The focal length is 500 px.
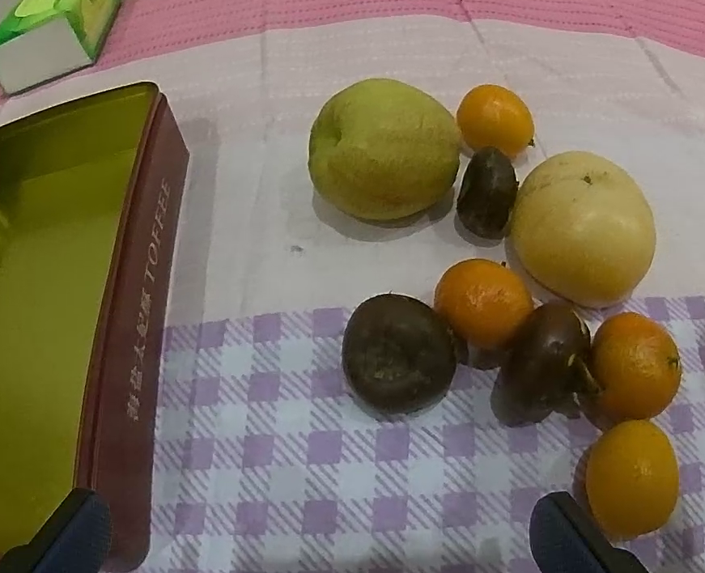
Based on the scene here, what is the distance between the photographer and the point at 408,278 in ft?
0.698

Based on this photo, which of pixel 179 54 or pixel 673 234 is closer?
pixel 673 234

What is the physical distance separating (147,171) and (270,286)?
7.7cm

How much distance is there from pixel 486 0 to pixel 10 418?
433 millimetres

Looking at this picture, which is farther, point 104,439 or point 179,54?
point 179,54

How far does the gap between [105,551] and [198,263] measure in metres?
0.156

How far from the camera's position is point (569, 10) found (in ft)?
1.134

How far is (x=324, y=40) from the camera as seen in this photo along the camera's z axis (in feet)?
1.059

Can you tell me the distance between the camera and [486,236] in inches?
8.56

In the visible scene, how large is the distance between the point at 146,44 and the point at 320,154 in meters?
0.256

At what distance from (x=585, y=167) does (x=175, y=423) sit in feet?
0.642

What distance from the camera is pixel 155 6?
394mm

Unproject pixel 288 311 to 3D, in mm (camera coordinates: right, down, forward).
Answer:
(-27, 11, 208)

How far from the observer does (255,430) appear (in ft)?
0.597

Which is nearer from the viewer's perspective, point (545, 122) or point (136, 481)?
point (136, 481)

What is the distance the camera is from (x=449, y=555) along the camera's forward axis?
6.03 inches

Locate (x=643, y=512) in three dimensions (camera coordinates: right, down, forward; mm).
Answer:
(99, 71, 132)

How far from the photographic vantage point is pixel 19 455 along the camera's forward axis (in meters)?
0.179

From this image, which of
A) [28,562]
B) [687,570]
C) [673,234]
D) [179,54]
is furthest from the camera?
[179,54]

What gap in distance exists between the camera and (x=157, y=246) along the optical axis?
0.698 ft

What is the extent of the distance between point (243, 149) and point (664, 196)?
23.5 cm

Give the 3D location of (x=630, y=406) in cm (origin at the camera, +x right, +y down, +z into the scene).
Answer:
(10.1, 4.0, 15.5)

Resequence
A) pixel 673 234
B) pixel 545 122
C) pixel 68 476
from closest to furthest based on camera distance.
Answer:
1. pixel 68 476
2. pixel 673 234
3. pixel 545 122
